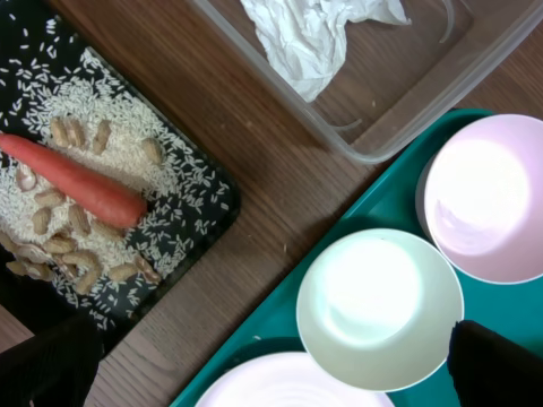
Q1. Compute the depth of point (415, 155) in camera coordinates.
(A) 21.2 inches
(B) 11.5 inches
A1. (B)

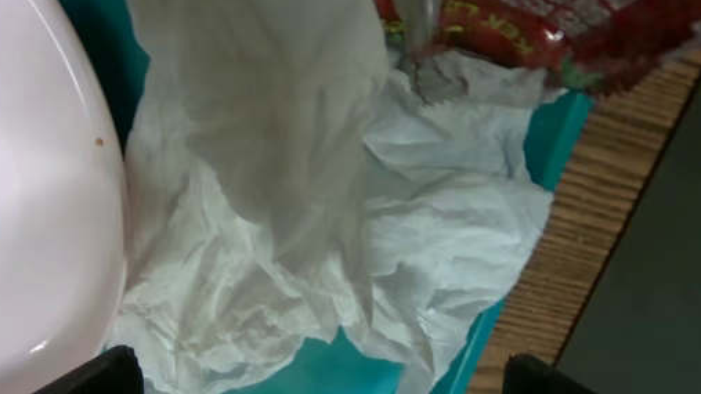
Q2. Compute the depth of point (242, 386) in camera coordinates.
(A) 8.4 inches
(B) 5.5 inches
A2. (B)

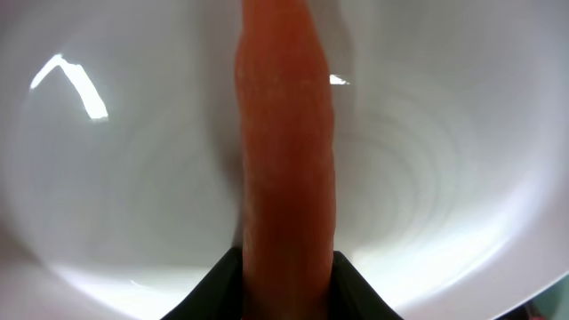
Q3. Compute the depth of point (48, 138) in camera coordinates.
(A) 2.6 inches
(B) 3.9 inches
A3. (A)

